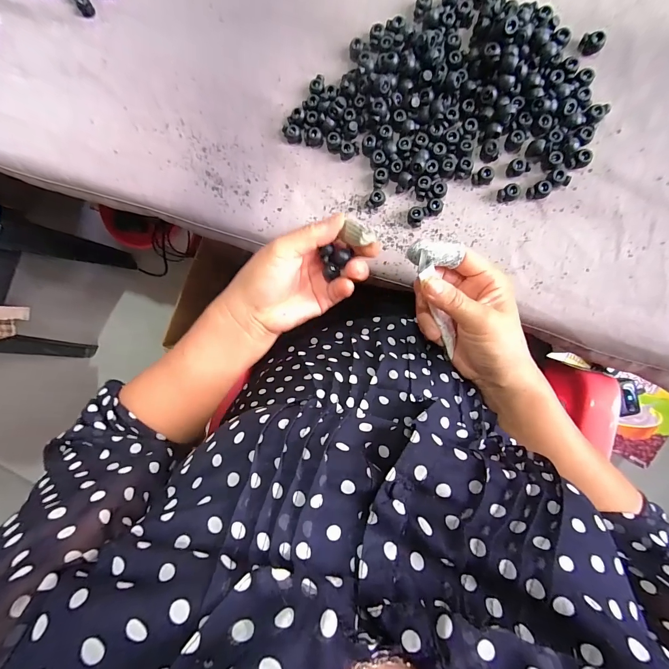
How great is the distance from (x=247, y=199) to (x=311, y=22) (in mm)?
200

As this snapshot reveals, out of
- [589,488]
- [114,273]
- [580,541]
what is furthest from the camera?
[114,273]

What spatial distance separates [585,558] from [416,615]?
102 mm

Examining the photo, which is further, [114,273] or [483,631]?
[114,273]

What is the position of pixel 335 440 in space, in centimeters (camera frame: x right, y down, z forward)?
(0.1, 6.5, 19.9)

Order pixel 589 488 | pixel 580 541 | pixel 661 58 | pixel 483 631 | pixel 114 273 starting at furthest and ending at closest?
pixel 114 273 > pixel 661 58 > pixel 589 488 > pixel 580 541 > pixel 483 631

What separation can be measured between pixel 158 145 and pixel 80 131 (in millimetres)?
101

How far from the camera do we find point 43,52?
392 millimetres

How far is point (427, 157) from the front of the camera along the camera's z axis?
0.318 meters

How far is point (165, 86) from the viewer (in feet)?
1.218

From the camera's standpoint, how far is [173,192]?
0.369 m

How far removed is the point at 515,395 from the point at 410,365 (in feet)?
0.286

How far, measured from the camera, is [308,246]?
0.256 m

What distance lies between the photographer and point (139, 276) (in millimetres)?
1043

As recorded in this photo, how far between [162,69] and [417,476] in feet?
1.621

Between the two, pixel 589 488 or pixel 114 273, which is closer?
pixel 589 488

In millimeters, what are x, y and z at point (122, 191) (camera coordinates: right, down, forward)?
(-251, -169, 383)

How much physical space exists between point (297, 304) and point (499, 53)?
29.2 cm

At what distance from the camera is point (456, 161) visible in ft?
1.040

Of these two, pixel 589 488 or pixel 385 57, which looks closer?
pixel 589 488

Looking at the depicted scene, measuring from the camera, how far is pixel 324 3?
345mm

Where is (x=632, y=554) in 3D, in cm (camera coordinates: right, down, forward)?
(22.9, 16.9, 24.8)

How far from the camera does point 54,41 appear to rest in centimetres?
39.0
